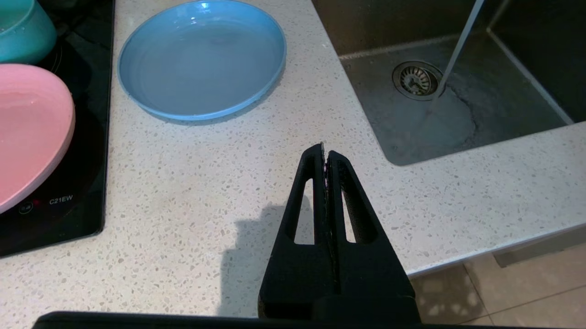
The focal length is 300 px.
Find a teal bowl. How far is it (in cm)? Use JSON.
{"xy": [27, 29], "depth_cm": 33.4}
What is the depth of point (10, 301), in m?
0.262
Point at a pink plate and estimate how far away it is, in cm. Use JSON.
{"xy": [37, 113], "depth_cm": 32.0}
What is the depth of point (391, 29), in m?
0.650
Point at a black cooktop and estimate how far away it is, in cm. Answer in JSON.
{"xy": [57, 216], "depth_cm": 28.5}
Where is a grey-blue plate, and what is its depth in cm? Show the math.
Position in the image: (202, 57)
Edge pixels: (117, 67), (285, 53)
Size in the image = √((285 − 117)² + (67 − 53)²) = 169 px
True size ≈ 19.9 cm
Depth = focal length × true size ÷ size in the image = 300 × 19.9 ÷ 169 = 35.3 cm
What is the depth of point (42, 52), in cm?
35.4
